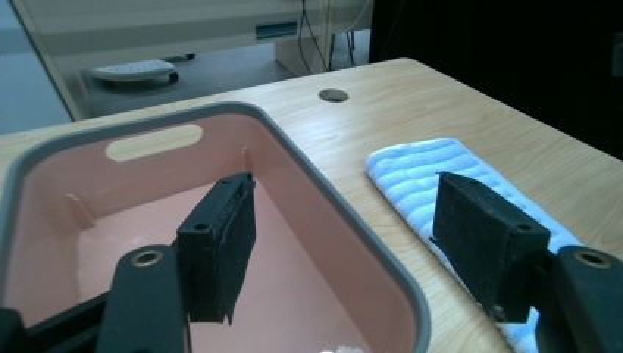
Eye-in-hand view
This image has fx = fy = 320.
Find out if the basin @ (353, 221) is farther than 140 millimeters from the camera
yes

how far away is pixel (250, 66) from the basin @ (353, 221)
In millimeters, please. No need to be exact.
It's about 1968 millimeters.

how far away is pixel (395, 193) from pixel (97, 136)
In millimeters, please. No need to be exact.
Around 277 millimeters.

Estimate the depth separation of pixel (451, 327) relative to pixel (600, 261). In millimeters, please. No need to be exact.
Looks like 182 millimeters.

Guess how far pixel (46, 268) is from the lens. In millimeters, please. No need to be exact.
211 millimeters or so.

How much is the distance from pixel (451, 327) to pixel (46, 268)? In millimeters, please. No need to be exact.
Around 291 millimeters.

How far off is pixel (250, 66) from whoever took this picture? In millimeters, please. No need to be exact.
About 1991 millimeters from the camera.

